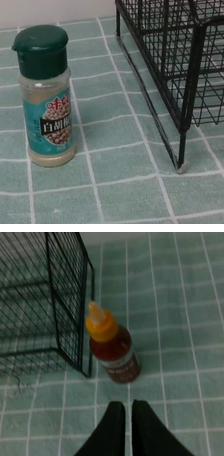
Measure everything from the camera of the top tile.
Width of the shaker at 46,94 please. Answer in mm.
35 mm
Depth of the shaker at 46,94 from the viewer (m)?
0.316 m
